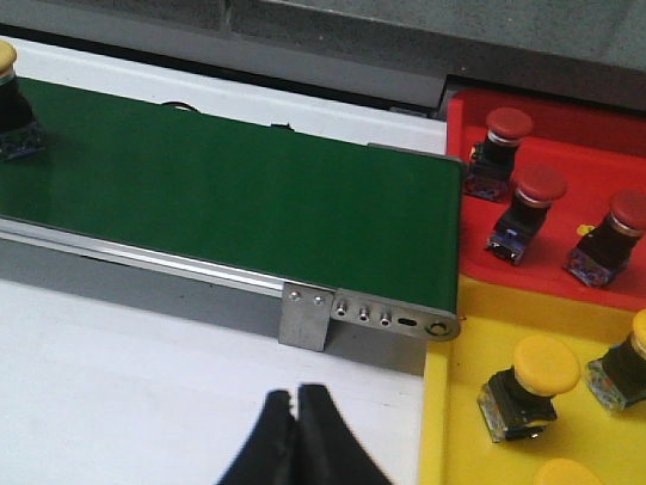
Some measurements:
Width of the yellow button at (x=546, y=363) please. Give it in millimeters. A rough figure will do.
=> 36
Please estimate how far the red tray at (x=607, y=152) lies from the yellow button at (x=546, y=363). Give it in millimeters. A rough figure will do.
=> 350
How much is the distance from the red button at (x=633, y=208) to the yellow tray at (x=474, y=477) (millimeters)? A rough figure will do.
=> 221
Which is at less depth: the red button at (x=633, y=208) or the red tray at (x=607, y=152)?
=> red button
